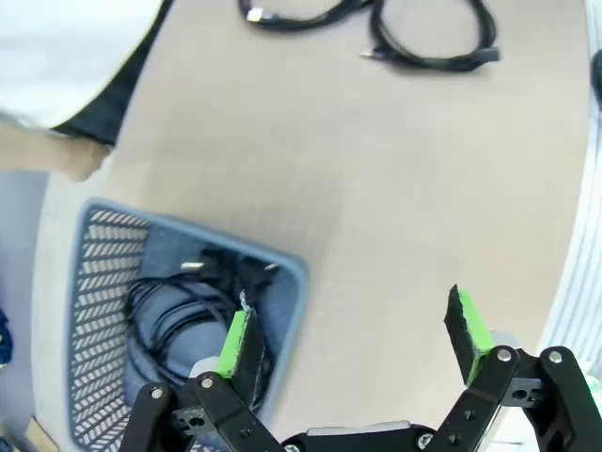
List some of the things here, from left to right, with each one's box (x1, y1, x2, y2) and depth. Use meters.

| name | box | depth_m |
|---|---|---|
| blue plastic basket | [68, 199, 308, 451] | 0.336 |
| black cable | [124, 250, 277, 388] | 0.372 |
| black cable | [238, 0, 373, 32] | 0.355 |
| black cable | [365, 0, 499, 73] | 0.344 |

